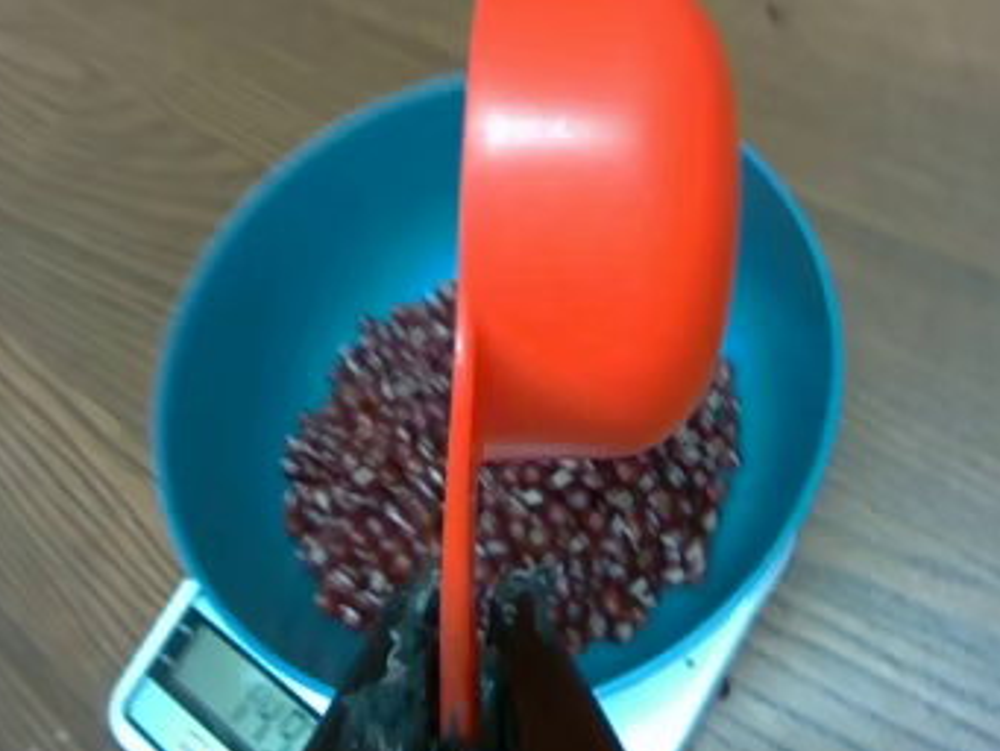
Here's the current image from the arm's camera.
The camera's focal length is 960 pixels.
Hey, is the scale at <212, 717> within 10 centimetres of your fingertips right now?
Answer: No
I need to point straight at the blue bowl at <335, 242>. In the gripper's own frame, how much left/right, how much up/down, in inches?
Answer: Left by 1.9 inches, down by 1.4 inches
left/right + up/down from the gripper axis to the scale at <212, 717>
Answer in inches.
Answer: Left by 3.3 inches, down by 6.6 inches
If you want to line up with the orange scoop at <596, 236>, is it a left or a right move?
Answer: Right
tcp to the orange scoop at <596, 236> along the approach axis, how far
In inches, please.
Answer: 0.6 inches
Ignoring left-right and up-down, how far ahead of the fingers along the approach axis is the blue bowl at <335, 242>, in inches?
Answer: 7.7 inches
